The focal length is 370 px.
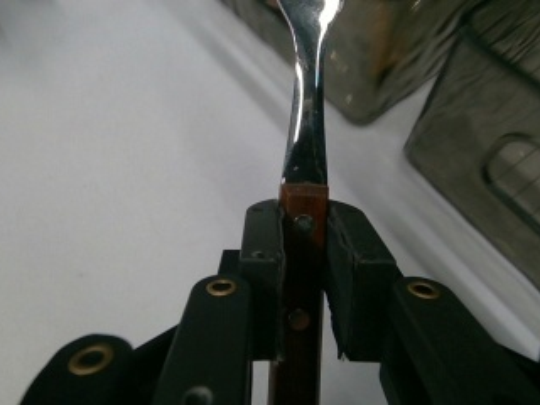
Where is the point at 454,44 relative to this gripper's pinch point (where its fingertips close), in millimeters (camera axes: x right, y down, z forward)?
(52, -57, 5)

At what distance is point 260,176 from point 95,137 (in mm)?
98

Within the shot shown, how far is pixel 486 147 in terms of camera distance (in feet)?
0.42

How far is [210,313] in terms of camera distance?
6.1cm

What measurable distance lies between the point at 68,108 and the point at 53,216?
69mm

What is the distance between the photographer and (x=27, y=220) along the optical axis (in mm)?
188

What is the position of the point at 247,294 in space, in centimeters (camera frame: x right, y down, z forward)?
(-0.4, 1.7, 6.7)

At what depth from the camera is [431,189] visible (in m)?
0.17

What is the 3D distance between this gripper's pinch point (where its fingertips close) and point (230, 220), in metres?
0.07

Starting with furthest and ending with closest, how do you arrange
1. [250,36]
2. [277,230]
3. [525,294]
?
1. [250,36]
2. [525,294]
3. [277,230]

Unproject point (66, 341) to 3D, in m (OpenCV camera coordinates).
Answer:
(-0.091, 0.062, 0.162)

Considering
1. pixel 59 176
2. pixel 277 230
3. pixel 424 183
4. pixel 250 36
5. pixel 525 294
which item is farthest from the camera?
pixel 250 36

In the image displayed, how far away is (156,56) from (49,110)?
0.07 m

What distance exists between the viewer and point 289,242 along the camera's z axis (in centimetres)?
9.1

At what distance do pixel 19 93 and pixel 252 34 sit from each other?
0.15 metres

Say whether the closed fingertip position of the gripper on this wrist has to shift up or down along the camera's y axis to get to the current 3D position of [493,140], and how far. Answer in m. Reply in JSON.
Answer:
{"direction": "up", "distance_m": 0.027}

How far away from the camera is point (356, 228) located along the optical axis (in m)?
0.08

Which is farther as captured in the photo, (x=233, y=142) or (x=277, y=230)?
(x=233, y=142)

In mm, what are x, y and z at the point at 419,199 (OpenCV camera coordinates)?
(69, -1, 171)

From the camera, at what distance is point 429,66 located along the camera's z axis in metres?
0.18

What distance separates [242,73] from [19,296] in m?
0.16

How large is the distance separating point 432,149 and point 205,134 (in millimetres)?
112

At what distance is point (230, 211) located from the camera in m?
0.18

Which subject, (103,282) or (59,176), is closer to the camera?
(103,282)

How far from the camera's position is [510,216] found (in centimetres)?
13.9

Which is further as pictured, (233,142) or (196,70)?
(196,70)

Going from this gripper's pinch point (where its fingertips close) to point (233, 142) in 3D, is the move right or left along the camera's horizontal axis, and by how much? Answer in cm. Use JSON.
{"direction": "left", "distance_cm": 2.6}
